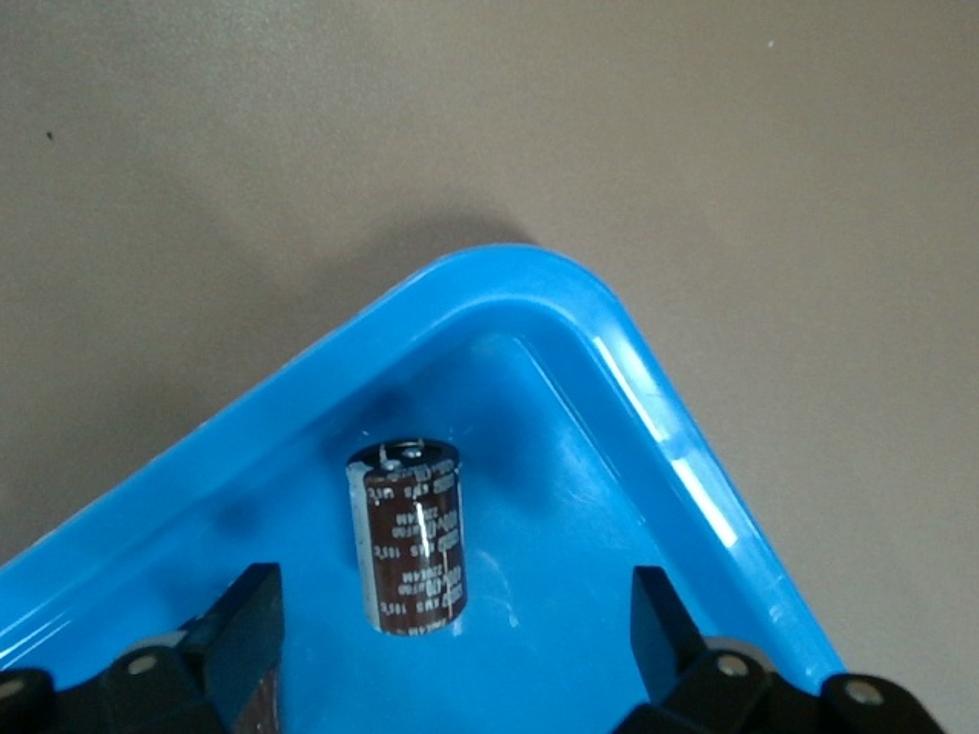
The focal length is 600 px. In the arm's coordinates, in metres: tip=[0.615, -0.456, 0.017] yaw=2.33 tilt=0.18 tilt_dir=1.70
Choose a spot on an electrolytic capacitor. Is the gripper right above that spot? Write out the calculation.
Electrolytic capacitor: pixel (409, 534)
Where the gripper would land: (457, 597)
Offset right in the image: about -0.012 m
Offset up in the image: about 0.024 m
Image right, in the arm's axes = (cos(yaw), sin(yaw)) = (cos(2.33), sin(2.33)) = (-0.688, 0.725)
Image up, in the arm's axes = (-sin(yaw), cos(yaw)) = (-0.725, -0.688)
Move = offset right * image right + offset up * image up = -0.012 * (-0.688, 0.725) + 0.024 * (-0.725, -0.688) = (-0.009, -0.025) m
New position = tip + move = (0.615, -0.456) + (-0.009, -0.025) = (0.606, -0.481) m
Length of the move = sqrt((-0.009)^2 + (-0.025)^2) = 0.027 m
Lined up (within 0.02 m)? 0.027 >= 0.02, so no
